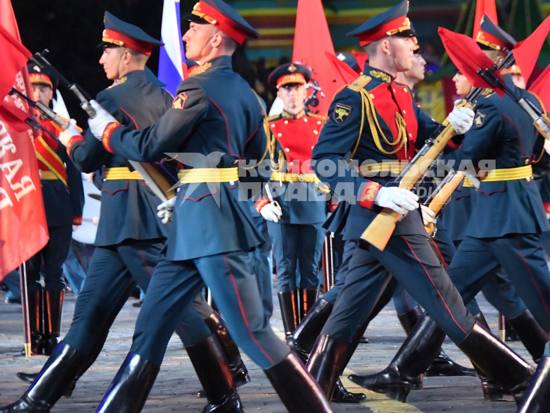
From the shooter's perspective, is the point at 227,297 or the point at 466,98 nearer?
the point at 227,297

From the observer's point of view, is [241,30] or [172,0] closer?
[241,30]

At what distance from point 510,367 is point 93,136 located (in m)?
2.09

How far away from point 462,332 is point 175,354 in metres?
5.65

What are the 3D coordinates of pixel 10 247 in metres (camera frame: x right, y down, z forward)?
(-1.66, 0.25, 13.11)

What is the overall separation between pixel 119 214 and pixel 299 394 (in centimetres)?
207

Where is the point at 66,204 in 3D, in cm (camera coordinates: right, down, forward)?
(-148, -1, 1490)

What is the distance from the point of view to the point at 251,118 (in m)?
8.68

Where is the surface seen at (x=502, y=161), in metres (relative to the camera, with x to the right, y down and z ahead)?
(1.22, -0.24, 11.11)

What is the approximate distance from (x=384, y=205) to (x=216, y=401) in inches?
63.6

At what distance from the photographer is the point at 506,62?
376 inches

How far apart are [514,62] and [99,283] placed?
2.25m

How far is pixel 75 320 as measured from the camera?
32.2 feet

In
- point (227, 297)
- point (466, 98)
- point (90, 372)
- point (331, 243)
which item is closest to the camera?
point (227, 297)

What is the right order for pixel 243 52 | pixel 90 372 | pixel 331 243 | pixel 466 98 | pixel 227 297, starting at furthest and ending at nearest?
1. pixel 243 52
2. pixel 331 243
3. pixel 90 372
4. pixel 466 98
5. pixel 227 297

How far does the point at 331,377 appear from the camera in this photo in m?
9.30

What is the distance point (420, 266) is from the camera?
28.9 ft

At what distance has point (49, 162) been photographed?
15.1 metres

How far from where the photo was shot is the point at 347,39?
57884mm

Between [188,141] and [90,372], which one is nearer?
[188,141]

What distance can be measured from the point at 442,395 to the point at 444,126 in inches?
91.6

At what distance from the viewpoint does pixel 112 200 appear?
32.9 feet

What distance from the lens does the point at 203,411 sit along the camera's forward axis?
984 cm
